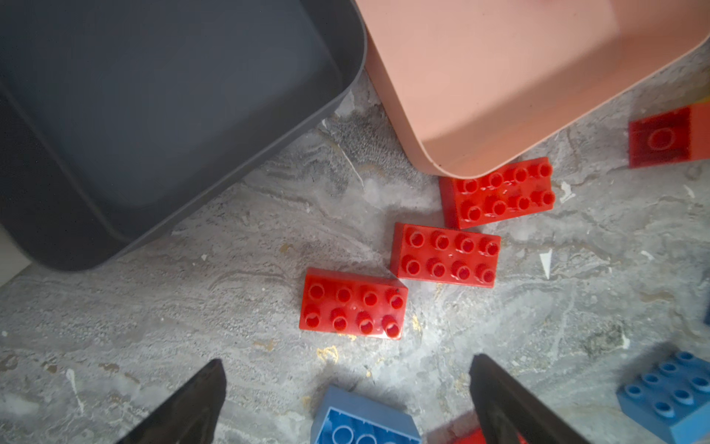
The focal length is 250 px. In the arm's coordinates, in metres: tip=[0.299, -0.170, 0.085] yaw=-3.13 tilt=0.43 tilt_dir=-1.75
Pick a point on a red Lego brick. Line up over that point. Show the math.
Red Lego brick: pixel (351, 304)
Where the gripper would land: (337, 317)
Gap right in the picture ~ 0.009 m
Gap up in the picture ~ 0.006 m
Picture right, in the arm's axes = (cos(yaw), sin(yaw)) = (cos(-3.13), sin(-3.13)) = (-1.000, -0.012)
Picture up, in the arm's axes = (-sin(yaw), cos(yaw)) = (0.012, -1.000)
Move = gap right * picture right + gap up * picture up = 0.009 * (-1.000, -0.012) + 0.006 * (0.012, -1.000) = (-0.009, -0.006) m
Goal = tip + move = (0.299, -0.170) + (-0.009, -0.006) = (0.290, -0.176) m
Distance to move = sqrt((-0.009)**2 + (-0.006)**2) = 0.011 m
Lined up already (within 0.02 m)? 0.011 < 0.02, so yes
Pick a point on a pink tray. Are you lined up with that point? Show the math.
Pink tray: pixel (486, 73)
Where the gripper would land: (337, 317)
Gap right in the picture ~ 0.101 m
Gap up in the picture ~ 0.144 m
Picture right, in the arm's axes = (cos(yaw), sin(yaw)) = (cos(-3.13), sin(-3.13)) = (-1.000, -0.012)
Picture up, in the arm's axes = (-sin(yaw), cos(yaw)) = (0.012, -1.000)
Move = gap right * picture right + gap up * picture up = 0.101 * (-1.000, -0.012) + 0.144 * (0.012, -1.000) = (-0.099, -0.145) m
Goal = tip + move = (0.299, -0.170) + (-0.099, -0.145) = (0.200, -0.315) m
Distance to move = sqrt((-0.099)**2 + (-0.145)**2) = 0.176 m
Lined up (within 0.02 m)? 0.176 >= 0.02, so no
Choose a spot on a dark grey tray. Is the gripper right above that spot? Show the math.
Dark grey tray: pixel (154, 96)
Where the gripper would land: (337, 317)
Gap right in the picture ~ -0.107 m
Gap up in the picture ~ 0.123 m
Picture right, in the arm's axes = (cos(yaw), sin(yaw)) = (cos(-3.13), sin(-3.13)) = (-1.000, -0.012)
Picture up, in the arm's axes = (-sin(yaw), cos(yaw)) = (0.012, -1.000)
Move = gap right * picture right + gap up * picture up = -0.107 * (-1.000, -0.012) + 0.123 * (0.012, -1.000) = (0.108, -0.122) m
Goal = tip + move = (0.299, -0.170) + (0.108, -0.122) = (0.407, -0.292) m
Distance to move = sqrt(0.108**2 + (-0.122)**2) = 0.163 m
Lined up (within 0.02 m)? 0.163 >= 0.02, so no
